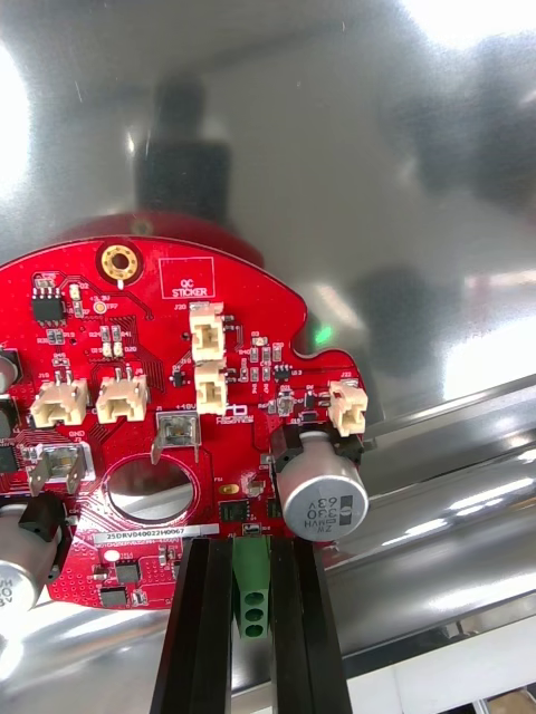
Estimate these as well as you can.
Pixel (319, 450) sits 0.10 metres from the camera.
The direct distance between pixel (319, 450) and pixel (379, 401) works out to 0.04 metres.
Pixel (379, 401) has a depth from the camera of 0.12 metres.
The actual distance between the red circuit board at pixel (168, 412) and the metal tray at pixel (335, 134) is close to 0.07 metres.
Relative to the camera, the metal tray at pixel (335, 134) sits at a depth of 0.09 metres.
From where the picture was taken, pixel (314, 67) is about 0.09 metres away.
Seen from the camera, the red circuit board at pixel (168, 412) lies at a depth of 0.10 metres.
